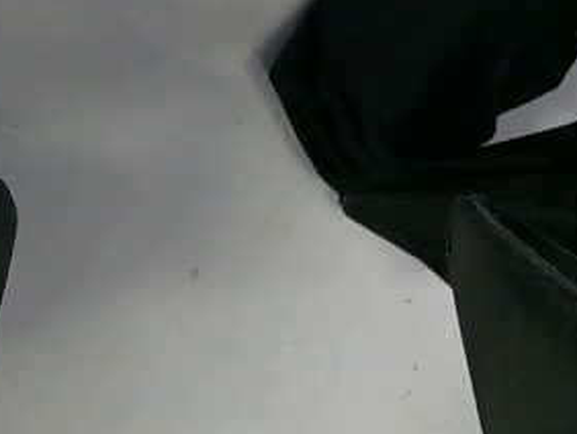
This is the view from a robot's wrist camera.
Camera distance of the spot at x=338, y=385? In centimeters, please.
33 cm
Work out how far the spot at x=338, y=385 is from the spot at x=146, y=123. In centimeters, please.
16 cm
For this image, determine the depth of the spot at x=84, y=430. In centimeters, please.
26 cm
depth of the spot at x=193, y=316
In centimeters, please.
26 cm
